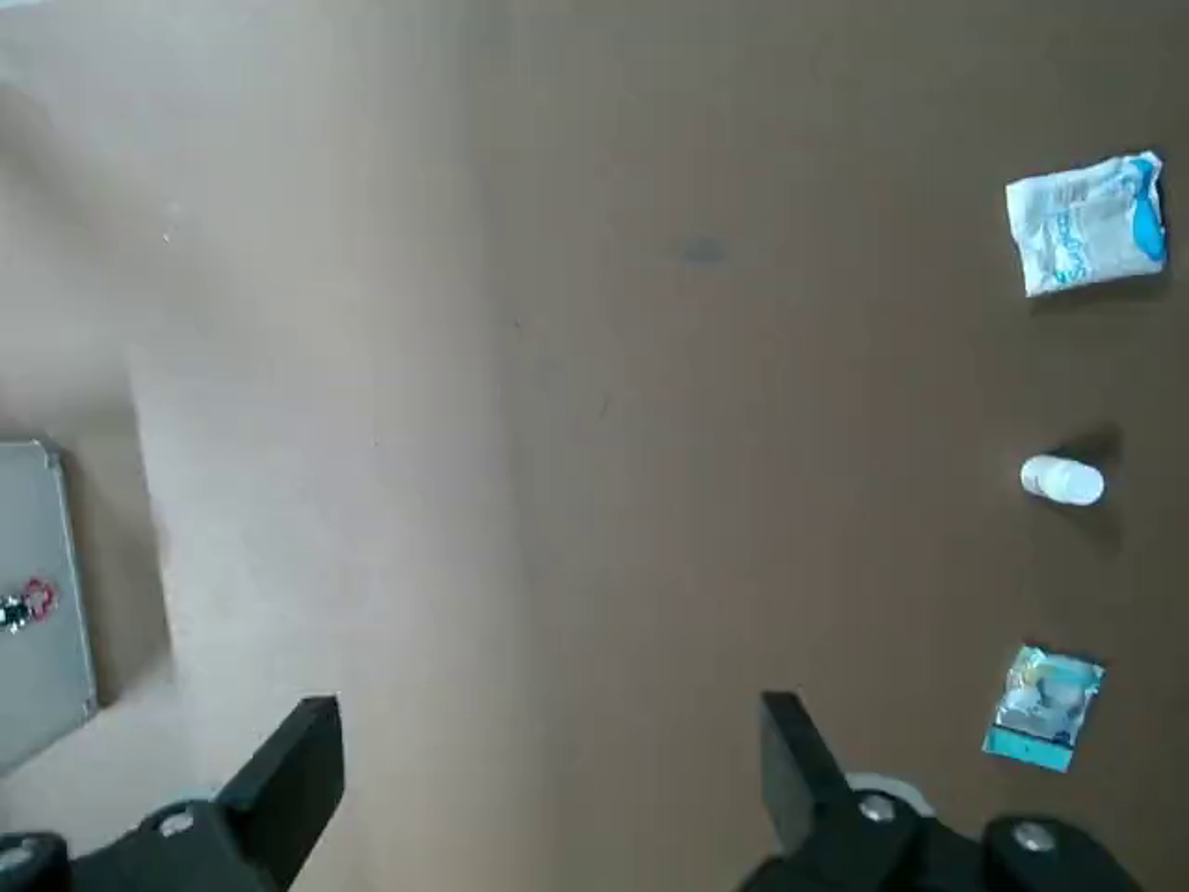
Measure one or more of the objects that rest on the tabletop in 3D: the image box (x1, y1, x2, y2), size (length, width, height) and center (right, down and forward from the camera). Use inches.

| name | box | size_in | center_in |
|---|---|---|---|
| white blue plastic packet | [1005, 151, 1167, 297] | [4.2, 3.5, 0.7] | [15.0, -6.7, 21.8] |
| white bottle | [1020, 455, 1105, 505] | [1.2, 1.2, 2.3] | [14.2, 1.0, 21.8] |

